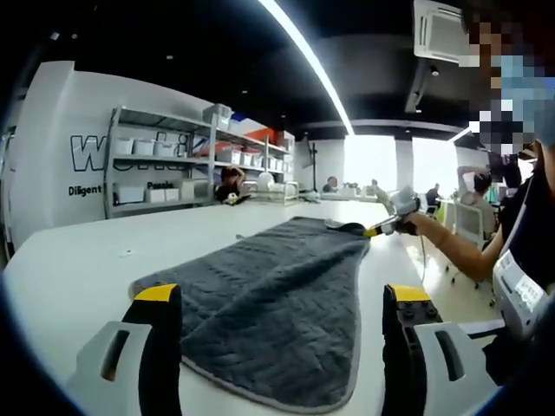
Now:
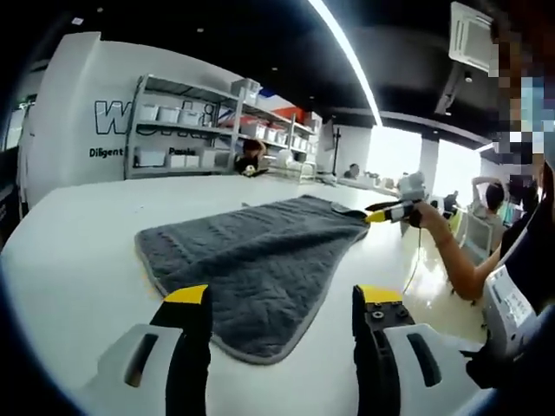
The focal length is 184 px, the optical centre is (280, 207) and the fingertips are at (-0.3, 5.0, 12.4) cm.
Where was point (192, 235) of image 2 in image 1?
[194, 280]
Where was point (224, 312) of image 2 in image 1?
[269, 369]
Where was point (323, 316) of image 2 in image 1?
[364, 340]
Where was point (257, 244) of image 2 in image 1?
[275, 282]
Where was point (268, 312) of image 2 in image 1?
[318, 357]
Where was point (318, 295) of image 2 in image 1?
[355, 322]
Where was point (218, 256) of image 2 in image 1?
[236, 304]
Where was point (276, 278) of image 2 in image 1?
[305, 316]
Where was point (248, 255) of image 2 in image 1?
[268, 296]
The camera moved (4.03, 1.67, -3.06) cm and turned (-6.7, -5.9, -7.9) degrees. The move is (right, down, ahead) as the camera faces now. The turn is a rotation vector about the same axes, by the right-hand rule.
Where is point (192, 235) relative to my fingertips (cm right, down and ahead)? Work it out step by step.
In image 1: (194, 280)
Lens distortion: too large to triangulate
Depth ≈ 30.9 cm
Right of the camera ≈ -16.2 cm
Down from the camera ≈ 5.2 cm
Offset = (right, down, depth) - fingertips = (-16.2, 5.2, 30.9) - (-0.3, 5.0, 12.4) = (-15.9, 0.2, 18.5) cm
Between the fingers? no
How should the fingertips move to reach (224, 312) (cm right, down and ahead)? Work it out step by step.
In image 1: (269, 369)
Lens distortion: significant, but it mostly cancels in the depth
With the camera's turn undone = (269, 369) rotated by (6.7, 5.9, 7.9) degrees = (269, 332)
Parallax in x = 269 - 224 = 45 px
Pixels from centre = 269 - 280 = -11 px
Depth = (focal length * move right - pixels from centre * move ahead) / parallax = (184 * 4.03 - (-11) * (-3.06)) / 45 = (741.52 - 33.66) / 45 = 707.86 / 45 = 15.7 cm
Right of the camera ≈ -5.7 cm
Down from the camera ≈ 10.6 cm
Offset = (right, down, depth) - fingertips = (-5.7, 10.6, 15.7) - (-0.3, 5.0, 12.4) = (-5.4, 5.6, 3.3) cm
Between the fingers? no
